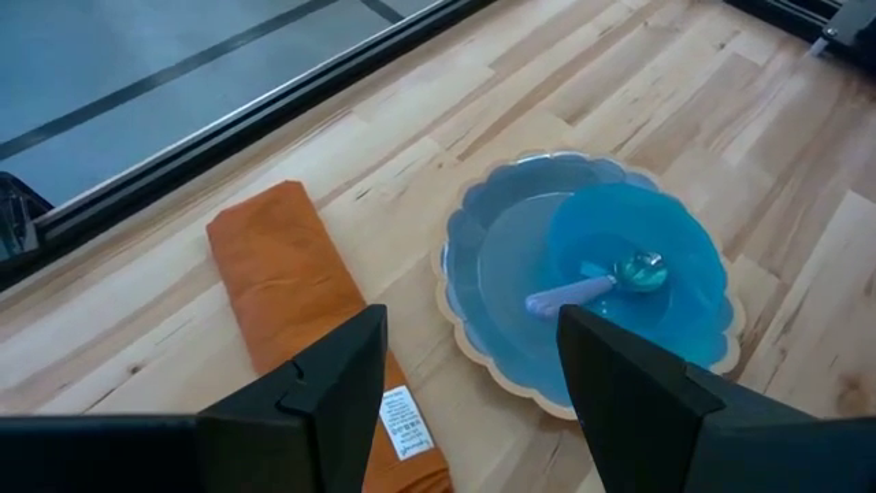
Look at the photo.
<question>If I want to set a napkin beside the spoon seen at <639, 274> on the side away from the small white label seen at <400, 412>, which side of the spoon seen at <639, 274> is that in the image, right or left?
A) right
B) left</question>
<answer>A</answer>
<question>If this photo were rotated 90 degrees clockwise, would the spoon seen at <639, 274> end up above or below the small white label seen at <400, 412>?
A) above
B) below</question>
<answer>B</answer>
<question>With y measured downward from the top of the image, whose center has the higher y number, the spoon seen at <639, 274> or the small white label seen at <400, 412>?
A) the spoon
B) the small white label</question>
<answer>B</answer>
